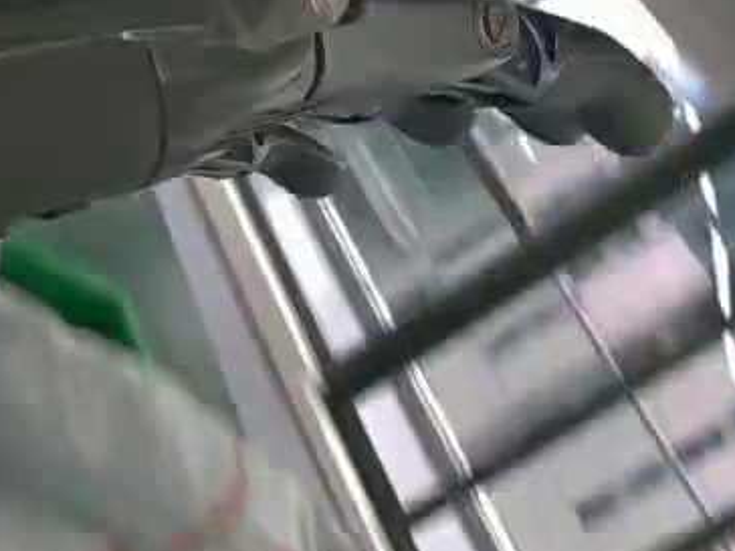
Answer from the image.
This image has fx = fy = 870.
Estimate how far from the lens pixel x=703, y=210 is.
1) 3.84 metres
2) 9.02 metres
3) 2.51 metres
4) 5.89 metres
3

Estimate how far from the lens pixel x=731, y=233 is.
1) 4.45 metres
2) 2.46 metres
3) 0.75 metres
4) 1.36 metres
2

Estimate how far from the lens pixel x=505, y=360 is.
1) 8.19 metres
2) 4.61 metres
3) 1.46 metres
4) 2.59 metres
4

